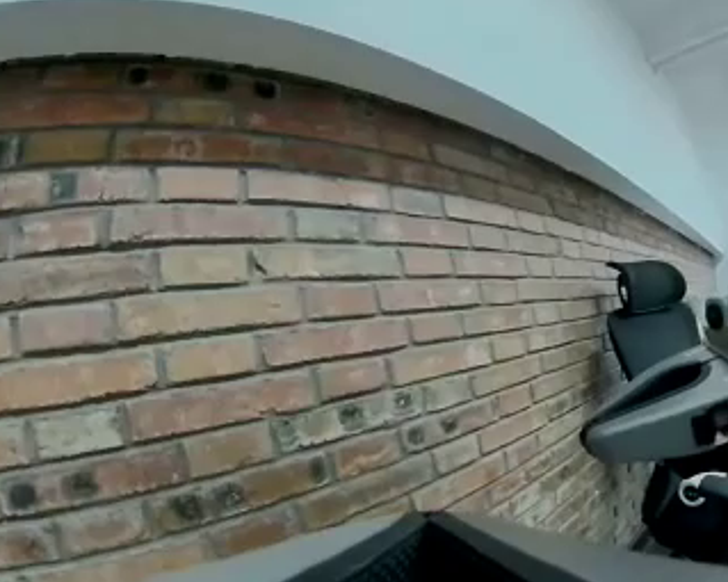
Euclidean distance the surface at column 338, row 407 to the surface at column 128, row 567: 35.2 centimeters
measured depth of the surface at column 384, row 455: 49.8 centimeters
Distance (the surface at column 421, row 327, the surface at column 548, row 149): 59.2 centimeters
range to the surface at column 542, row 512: 63.9 centimeters
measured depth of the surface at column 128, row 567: 30.6 centimeters
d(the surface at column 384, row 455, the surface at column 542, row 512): 48.9 centimeters
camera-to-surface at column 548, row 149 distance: 77.8 centimeters
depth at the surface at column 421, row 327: 58.2 centimeters
